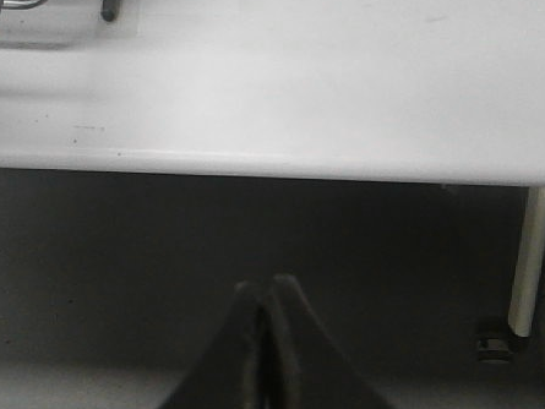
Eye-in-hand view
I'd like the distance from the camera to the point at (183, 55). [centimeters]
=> Estimated at 43.0 cm.
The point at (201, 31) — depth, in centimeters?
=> The point at (201, 31) sits about 43.8 cm away.
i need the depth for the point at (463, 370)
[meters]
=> Roughly 1.076 m.
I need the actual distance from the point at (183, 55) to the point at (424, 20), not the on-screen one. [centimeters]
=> About 18.1 cm apart.
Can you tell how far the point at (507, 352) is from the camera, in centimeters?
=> 108.2 cm.
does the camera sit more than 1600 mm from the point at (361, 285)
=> no
